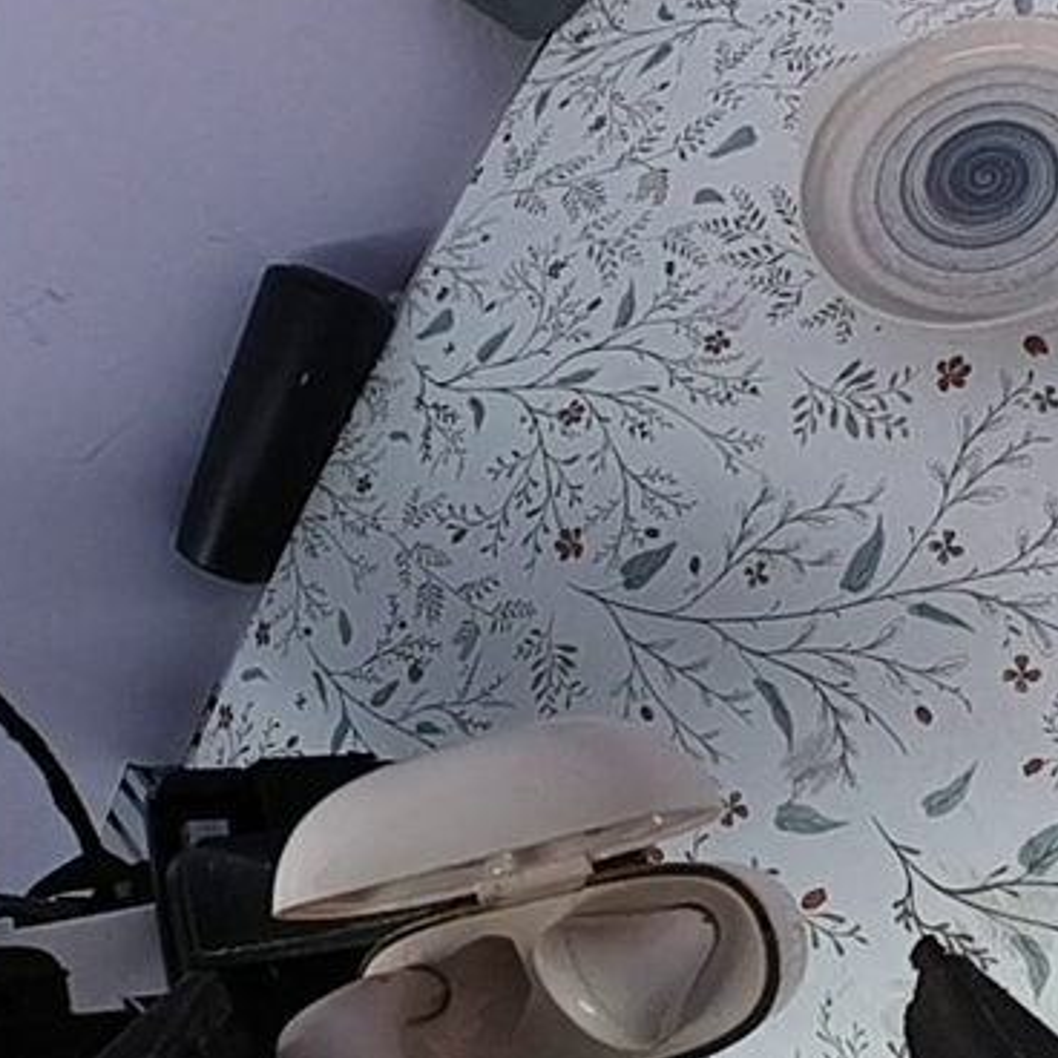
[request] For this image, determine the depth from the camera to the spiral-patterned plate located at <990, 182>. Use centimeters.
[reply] 40.7 cm
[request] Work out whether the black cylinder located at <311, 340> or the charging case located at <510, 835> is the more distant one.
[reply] the black cylinder
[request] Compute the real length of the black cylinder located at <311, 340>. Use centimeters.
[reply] 21.3 cm
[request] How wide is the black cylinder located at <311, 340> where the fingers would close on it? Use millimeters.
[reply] 83 mm
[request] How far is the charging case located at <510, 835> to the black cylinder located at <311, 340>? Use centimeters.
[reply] 56.7 cm
